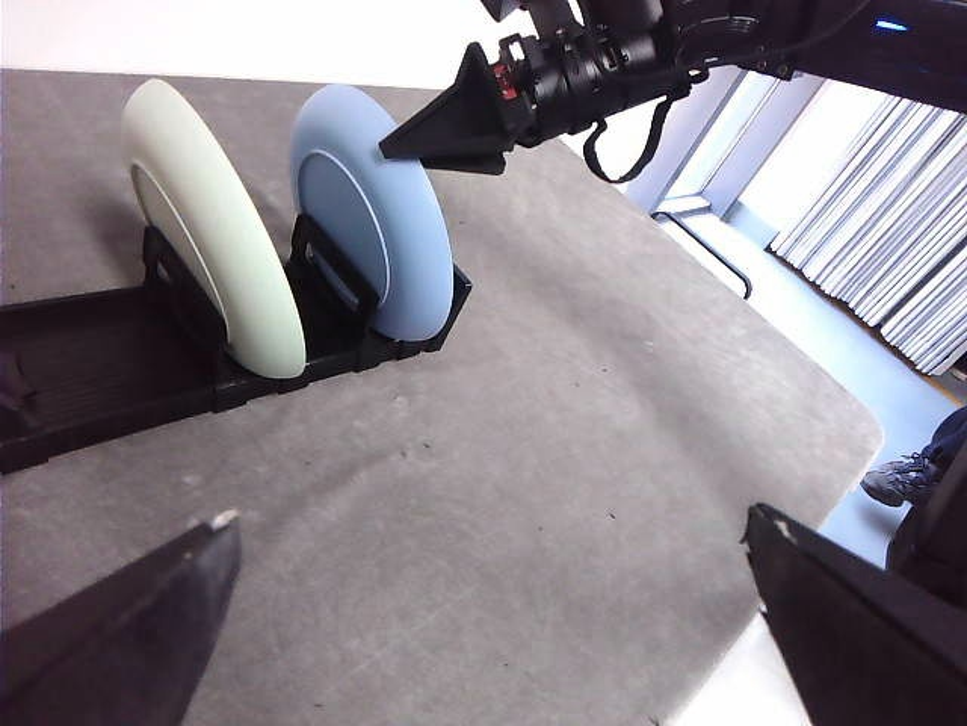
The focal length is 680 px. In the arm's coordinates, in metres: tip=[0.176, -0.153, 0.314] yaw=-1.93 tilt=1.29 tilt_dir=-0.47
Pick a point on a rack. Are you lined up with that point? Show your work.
Rack: at (91, 347)
Spot straight below the gripper: below the picture
Offset right in the picture ~ -0.191 m
Offset up in the picture ~ 0.295 m
Picture right, in the arm's axes = (cos(yaw), sin(yaw)) = (cos(-1.93), sin(-1.93)) = (-0.352, -0.936)
Picture up, in the arm's axes = (-sin(yaw), cos(yaw)) = (0.936, -0.352)
Move = offset right * picture right + offset up * picture up = -0.191 * (-0.352, -0.936) + 0.295 * (0.936, -0.352) = (0.343, 0.075) m
New position = tip + move = (0.176, -0.153) + (0.343, 0.075) = (0.519, -0.078) m
Length of the move = sqrt(0.343**2 + 0.075**2) = 0.351 m
Lined up (within 0.02 m)? 0.351 >= 0.02, so no
